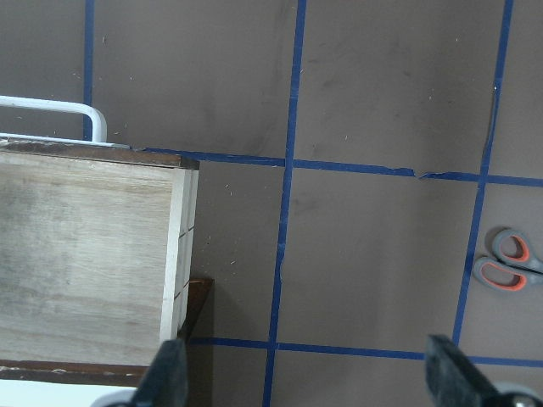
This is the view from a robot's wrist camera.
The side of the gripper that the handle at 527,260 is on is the right.
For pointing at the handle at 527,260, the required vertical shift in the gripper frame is down.
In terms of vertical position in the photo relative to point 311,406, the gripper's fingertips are further up.
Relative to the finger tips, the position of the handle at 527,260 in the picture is higher.
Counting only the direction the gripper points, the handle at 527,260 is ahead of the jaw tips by 13 inches.
